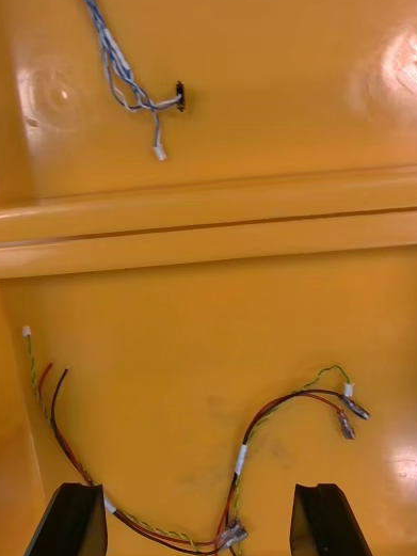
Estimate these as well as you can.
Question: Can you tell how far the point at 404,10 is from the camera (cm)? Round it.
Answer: 23cm.

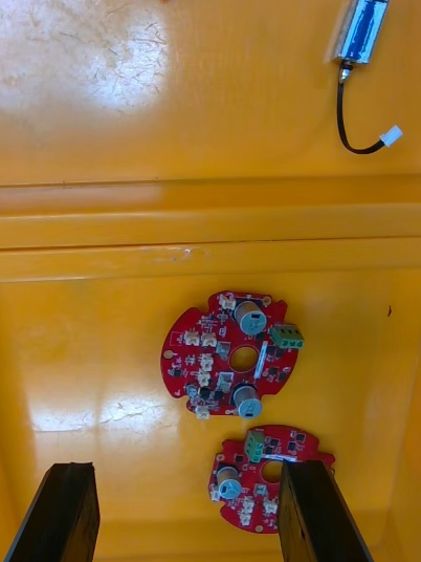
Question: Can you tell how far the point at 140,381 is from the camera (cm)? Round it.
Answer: 28cm.

